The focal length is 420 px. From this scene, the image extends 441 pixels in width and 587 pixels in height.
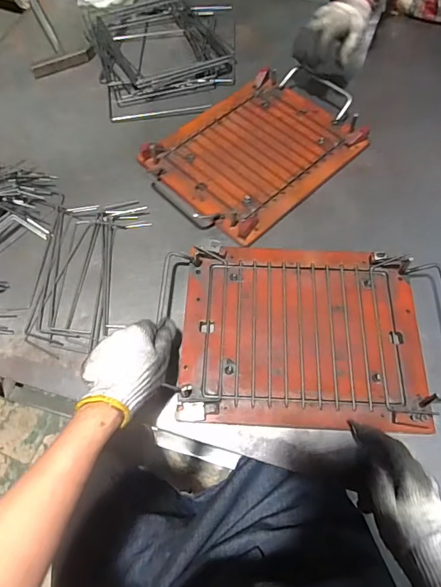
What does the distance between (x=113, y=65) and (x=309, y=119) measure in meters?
0.387

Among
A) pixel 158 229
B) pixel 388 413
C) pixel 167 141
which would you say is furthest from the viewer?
pixel 167 141

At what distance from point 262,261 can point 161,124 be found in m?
0.325

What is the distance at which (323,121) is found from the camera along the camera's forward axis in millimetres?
717

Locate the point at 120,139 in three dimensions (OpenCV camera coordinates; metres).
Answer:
(-0.170, -0.261, 0.709)

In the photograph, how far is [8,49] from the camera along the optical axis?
0.838 meters

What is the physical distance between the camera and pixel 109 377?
1.392 feet

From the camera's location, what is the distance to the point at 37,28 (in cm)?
87.6

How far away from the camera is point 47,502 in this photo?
0.342 metres

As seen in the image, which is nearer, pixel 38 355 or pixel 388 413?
pixel 388 413

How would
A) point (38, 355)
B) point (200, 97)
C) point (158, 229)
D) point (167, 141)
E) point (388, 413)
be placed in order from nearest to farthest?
point (388, 413)
point (38, 355)
point (158, 229)
point (167, 141)
point (200, 97)

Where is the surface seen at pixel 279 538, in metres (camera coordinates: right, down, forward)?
(0.075, 0.308, 0.526)

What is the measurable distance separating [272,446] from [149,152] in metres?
0.462

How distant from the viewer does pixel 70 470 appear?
1.187 ft

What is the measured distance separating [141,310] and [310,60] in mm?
497

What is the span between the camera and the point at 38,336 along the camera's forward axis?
1.809 feet

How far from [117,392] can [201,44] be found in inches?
28.80

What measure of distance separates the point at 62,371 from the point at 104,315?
0.089m

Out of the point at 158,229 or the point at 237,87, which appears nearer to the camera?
the point at 158,229

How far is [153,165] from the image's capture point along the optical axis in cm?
66.8

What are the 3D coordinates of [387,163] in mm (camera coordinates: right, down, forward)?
(269, -209, 673)

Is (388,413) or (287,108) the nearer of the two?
(388,413)

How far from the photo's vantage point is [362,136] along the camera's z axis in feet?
2.222
